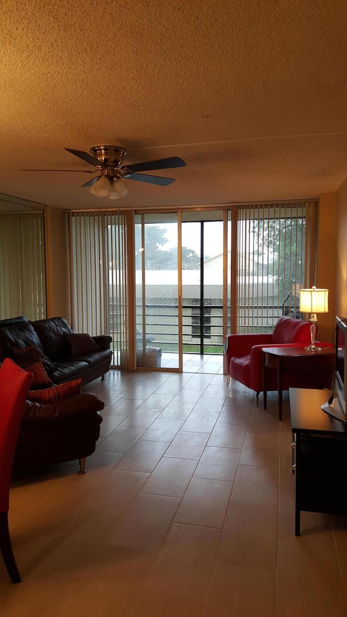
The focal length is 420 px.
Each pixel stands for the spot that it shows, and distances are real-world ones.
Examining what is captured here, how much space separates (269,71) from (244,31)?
0.38m

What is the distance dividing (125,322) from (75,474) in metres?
3.72

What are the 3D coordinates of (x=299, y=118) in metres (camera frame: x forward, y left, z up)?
(2.70, -0.81, 1.22)

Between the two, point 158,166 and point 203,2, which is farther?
point 158,166

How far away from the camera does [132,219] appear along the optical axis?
6480mm

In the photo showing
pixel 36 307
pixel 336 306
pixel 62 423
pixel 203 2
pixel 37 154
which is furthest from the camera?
pixel 36 307

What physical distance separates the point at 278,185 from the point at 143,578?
162 inches

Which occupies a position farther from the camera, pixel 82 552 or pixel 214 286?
pixel 214 286

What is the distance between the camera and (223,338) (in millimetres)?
6273

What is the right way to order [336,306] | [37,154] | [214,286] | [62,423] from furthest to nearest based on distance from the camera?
[214,286]
[336,306]
[37,154]
[62,423]

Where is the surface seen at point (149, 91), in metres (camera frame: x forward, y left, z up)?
(2.29, 0.13, 1.19)

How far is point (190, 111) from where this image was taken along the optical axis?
257cm

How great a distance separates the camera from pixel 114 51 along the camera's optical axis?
6.12 feet

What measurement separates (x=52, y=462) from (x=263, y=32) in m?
2.83

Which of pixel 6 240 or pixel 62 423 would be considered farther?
pixel 6 240

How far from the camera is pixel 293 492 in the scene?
282 cm

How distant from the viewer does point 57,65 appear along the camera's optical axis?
201 centimetres

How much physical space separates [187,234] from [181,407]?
285 centimetres

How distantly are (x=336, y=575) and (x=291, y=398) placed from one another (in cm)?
111

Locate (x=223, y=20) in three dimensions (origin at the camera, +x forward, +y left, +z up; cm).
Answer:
(165, -20, 114)

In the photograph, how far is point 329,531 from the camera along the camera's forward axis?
7.84ft

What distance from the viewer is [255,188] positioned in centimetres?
495

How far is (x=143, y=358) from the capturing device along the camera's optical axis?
21.8ft
